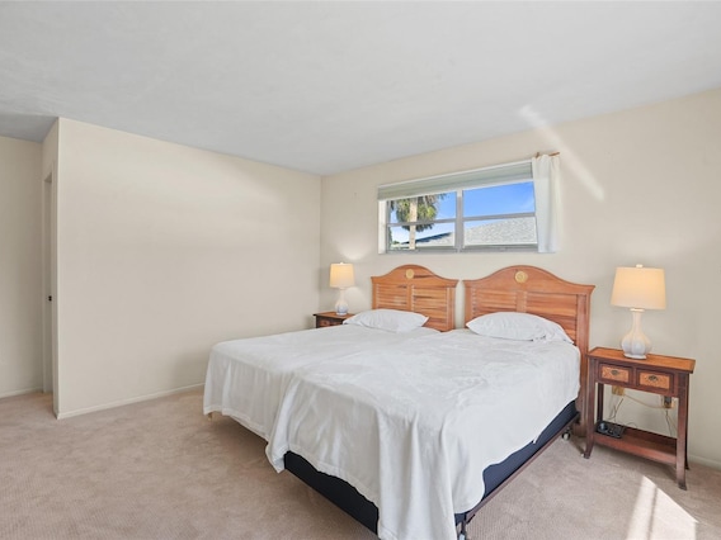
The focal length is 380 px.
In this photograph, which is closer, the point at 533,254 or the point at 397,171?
the point at 533,254

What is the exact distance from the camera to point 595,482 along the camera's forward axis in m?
2.25

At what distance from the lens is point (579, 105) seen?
2.77 meters

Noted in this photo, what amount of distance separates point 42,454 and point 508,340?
3406 mm

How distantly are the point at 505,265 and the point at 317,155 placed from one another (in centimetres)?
228

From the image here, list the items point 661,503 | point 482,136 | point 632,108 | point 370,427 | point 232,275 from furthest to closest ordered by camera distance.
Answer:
point 232,275 > point 482,136 > point 632,108 > point 661,503 > point 370,427

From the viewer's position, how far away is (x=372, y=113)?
9.70 ft

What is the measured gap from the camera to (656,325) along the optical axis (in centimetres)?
269

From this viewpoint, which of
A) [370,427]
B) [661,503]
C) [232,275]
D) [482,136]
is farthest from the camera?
[232,275]

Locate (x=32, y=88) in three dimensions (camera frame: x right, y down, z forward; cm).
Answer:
(-222, -123, 255)

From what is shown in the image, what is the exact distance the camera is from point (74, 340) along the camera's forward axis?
3.19m

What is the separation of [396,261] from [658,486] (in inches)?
112

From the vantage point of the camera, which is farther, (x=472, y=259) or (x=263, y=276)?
(x=263, y=276)

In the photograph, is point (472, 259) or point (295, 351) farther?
point (472, 259)

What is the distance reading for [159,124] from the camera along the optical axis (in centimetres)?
322

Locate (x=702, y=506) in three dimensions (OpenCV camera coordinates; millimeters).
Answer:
(1857, 1285, 2039)

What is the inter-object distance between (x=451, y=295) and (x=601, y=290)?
1.28m

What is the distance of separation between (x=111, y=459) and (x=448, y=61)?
3282mm

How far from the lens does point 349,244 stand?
15.8 feet

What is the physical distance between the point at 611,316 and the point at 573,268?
1.50 ft

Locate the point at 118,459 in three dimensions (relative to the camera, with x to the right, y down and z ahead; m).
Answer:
(-1.59, 1.25, 2.47)

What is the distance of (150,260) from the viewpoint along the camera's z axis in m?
3.63

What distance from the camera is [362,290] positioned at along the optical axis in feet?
15.3
